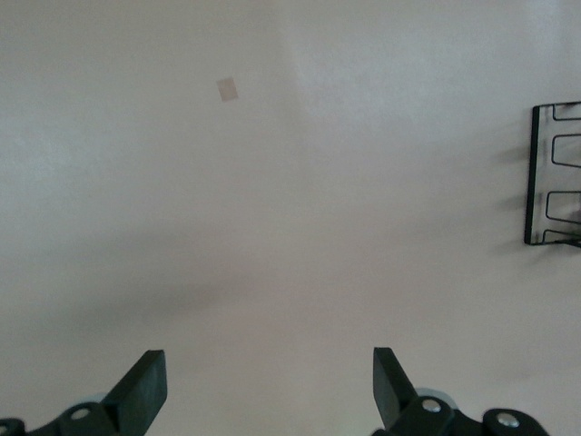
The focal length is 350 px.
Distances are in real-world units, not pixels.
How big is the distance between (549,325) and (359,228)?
15.87 inches

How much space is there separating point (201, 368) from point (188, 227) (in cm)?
23.8

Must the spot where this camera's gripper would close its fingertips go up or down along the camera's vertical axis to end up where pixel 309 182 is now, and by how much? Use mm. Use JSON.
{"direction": "up", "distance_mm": 123}

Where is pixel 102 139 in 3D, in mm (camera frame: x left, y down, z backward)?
(271, -117, -494)

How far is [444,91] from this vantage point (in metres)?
0.528

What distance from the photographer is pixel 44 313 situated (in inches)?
21.05

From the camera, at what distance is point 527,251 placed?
0.593m

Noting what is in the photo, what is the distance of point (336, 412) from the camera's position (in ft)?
2.029

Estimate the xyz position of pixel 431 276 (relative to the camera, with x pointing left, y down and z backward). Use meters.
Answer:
(-0.231, 0.091, -0.585)

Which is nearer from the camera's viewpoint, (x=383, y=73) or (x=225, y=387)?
(x=383, y=73)

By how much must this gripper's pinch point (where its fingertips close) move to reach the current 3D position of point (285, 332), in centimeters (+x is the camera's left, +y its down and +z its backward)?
(0.3, 12.0, -41.5)

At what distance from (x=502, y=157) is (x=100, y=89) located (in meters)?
0.610

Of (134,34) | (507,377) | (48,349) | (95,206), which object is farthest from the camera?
(507,377)

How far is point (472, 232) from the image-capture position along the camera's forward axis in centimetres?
57.6

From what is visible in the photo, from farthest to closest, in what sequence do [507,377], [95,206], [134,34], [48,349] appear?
[507,377] → [48,349] → [95,206] → [134,34]

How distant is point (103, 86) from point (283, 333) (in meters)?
0.455

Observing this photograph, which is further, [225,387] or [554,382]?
[554,382]

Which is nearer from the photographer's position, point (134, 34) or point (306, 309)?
point (134, 34)

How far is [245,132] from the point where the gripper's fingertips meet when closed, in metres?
0.401

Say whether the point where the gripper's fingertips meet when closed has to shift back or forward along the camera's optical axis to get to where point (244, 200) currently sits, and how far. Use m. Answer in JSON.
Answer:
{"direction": "forward", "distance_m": 0.366}

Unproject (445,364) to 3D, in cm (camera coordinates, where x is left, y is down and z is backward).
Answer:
(-27.0, 25.4, -62.1)

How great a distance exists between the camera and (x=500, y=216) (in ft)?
1.888

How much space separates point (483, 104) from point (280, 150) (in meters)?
0.320

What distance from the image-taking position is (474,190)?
563 mm

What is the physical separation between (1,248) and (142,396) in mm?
534

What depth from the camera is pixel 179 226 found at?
0.529 meters

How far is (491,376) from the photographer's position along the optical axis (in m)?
0.635
